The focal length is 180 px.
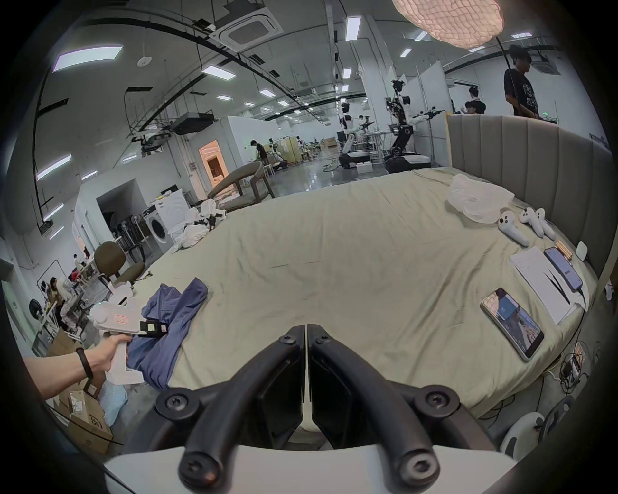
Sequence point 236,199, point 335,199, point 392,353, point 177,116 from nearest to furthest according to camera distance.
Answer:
point 392,353, point 335,199, point 236,199, point 177,116

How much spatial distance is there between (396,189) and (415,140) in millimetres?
3901

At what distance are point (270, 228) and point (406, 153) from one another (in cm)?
267.1

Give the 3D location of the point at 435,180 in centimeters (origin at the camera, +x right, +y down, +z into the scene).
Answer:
(65.4, -34.8, 76.1)

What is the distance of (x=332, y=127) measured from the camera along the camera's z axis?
6556 mm

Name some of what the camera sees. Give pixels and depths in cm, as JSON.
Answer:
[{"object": "shirt", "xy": [174, 321], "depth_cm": 38.5}]

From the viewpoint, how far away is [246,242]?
703 mm

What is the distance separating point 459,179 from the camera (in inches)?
19.06

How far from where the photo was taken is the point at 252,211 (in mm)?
1078

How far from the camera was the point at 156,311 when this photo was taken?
1.466 ft

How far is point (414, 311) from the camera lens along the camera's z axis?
0.901 feet

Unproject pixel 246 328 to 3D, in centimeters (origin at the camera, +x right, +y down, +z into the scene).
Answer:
(-13.1, 16.9, 34.5)

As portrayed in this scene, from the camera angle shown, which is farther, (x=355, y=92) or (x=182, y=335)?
(x=355, y=92)

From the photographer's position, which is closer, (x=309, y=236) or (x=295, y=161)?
(x=309, y=236)

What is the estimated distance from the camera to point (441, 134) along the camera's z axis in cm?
209.7

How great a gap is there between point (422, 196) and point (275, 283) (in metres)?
0.65

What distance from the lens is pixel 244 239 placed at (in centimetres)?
73.6

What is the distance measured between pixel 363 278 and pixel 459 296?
0.671 feet
